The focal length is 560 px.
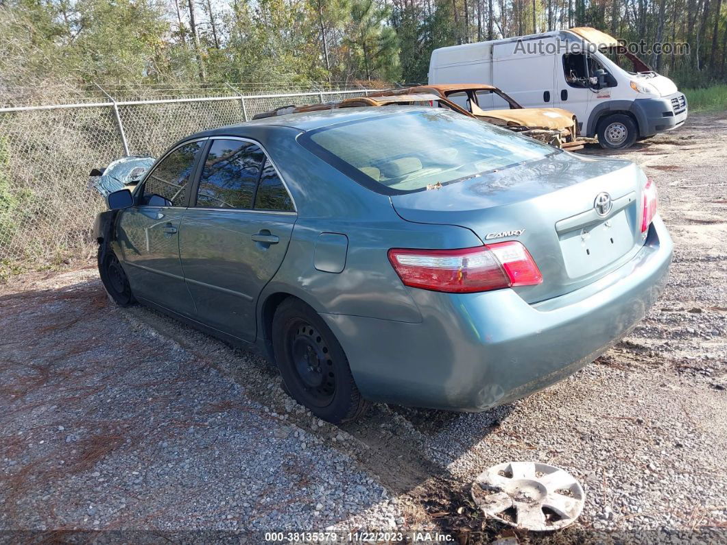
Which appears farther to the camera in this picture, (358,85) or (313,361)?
(358,85)

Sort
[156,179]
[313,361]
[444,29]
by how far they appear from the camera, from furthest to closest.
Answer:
[444,29] → [156,179] → [313,361]

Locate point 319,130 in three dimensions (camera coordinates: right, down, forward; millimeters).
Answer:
(-259, -842, 3336)

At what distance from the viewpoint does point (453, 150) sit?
3277 millimetres

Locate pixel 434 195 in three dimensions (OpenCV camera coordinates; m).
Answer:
(0.34, -0.37, 2.68)

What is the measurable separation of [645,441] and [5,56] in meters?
13.7

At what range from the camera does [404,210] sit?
8.43 ft

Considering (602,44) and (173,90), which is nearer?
(602,44)

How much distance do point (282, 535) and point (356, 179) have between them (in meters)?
1.68

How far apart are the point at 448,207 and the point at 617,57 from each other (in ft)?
42.4

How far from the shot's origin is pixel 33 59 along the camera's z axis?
40.5ft

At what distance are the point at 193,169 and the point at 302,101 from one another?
11950 millimetres

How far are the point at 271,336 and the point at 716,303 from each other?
3.24m

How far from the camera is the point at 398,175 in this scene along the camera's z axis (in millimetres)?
2936

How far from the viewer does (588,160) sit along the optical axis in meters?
3.27

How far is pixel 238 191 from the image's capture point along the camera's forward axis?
3525 mm

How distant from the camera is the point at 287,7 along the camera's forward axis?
87.0 ft

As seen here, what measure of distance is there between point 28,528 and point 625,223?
10.8 feet

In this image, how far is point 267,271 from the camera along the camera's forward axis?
314 centimetres

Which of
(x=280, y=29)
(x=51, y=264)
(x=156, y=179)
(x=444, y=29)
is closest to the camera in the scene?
(x=156, y=179)

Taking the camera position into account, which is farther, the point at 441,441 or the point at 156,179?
the point at 156,179

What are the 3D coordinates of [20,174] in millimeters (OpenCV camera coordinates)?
(-5087, -1454, 8335)

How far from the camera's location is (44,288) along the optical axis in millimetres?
6773
